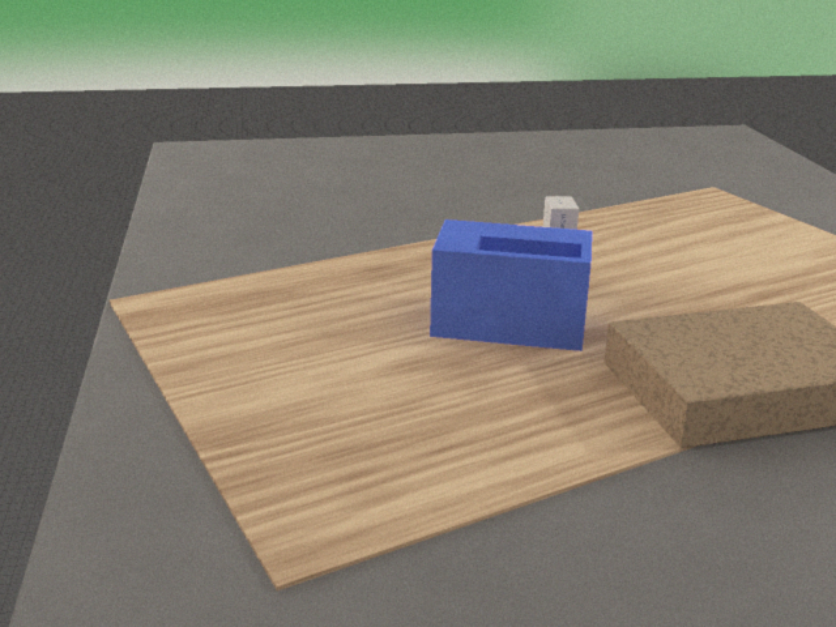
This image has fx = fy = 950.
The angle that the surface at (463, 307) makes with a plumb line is 0°.
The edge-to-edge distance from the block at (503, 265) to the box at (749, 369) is 2.0 centimetres.
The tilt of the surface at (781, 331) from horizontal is 0°.
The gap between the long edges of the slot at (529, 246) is 2.5 centimetres.
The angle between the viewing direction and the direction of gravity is 64°.
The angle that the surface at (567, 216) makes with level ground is 89°.
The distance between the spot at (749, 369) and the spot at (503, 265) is 16.1 centimetres.
